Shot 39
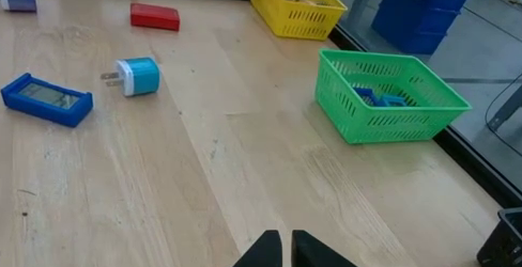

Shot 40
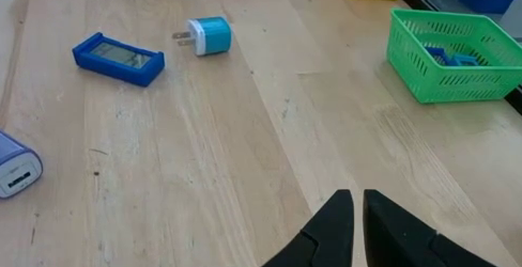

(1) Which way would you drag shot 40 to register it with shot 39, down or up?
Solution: down
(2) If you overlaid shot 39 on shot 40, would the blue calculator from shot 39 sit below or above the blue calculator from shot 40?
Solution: below
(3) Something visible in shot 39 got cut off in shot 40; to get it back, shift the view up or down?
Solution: up
